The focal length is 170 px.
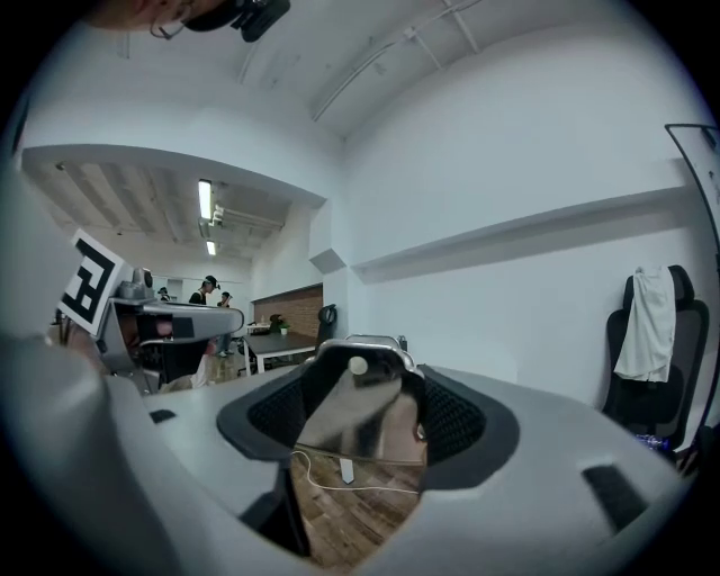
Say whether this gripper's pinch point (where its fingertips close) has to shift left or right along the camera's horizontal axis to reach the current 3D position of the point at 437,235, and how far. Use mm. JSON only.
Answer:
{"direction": "right", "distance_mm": 438}

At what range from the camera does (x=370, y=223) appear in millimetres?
1299

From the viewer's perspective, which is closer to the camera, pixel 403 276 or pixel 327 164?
pixel 403 276

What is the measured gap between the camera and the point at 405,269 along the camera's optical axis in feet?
4.050

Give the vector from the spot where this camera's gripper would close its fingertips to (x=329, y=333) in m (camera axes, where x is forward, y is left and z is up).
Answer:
(1.327, 0.272, -0.374)

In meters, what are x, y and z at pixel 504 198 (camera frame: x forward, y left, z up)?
(0.628, -0.697, 0.419)

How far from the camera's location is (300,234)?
232.8cm

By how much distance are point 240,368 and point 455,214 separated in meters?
3.745

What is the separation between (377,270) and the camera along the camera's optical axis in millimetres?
1435

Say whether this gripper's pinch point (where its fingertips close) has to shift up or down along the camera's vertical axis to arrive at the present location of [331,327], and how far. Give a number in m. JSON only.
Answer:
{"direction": "down", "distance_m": 0.324}

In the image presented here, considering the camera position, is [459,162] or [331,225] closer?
[459,162]

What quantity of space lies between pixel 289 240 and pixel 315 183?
1529mm

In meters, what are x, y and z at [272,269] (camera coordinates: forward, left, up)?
(3.185, 1.775, 0.305)

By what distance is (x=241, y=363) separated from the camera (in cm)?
273.7

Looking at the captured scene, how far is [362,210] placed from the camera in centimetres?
137.7

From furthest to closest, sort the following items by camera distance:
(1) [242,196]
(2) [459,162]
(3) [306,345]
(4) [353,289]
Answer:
(1) [242,196], (3) [306,345], (4) [353,289], (2) [459,162]

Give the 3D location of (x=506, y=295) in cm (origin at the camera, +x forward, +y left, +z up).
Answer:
(74.1, -77.4, -5.7)

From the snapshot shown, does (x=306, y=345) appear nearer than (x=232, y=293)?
Yes

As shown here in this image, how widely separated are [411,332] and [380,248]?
2.095ft

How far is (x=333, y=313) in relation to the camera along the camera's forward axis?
1.423m

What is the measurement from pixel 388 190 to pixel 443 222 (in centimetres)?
53.8

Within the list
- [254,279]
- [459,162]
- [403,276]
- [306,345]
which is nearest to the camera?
[459,162]

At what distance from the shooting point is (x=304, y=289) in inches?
91.58

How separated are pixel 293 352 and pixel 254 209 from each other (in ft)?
9.387

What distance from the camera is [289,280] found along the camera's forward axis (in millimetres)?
2476

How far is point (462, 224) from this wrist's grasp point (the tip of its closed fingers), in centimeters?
94.8

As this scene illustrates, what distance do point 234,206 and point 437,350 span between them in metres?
3.819
